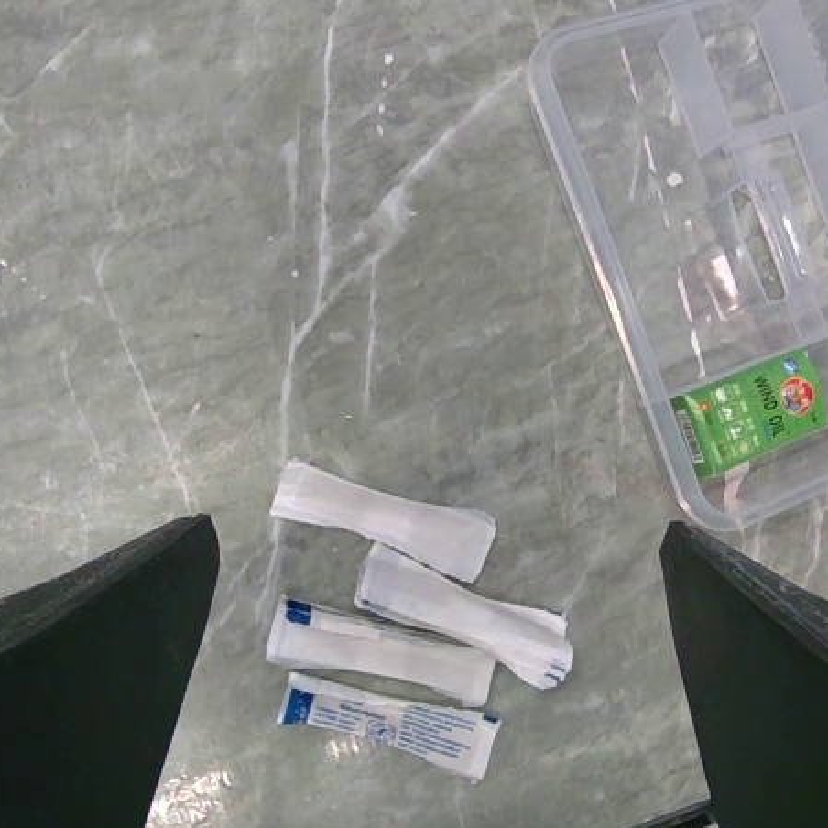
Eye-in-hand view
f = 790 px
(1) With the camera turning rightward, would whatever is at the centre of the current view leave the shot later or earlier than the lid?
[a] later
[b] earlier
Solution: b
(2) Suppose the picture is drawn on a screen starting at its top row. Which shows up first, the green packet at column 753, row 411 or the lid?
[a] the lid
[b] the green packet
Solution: a
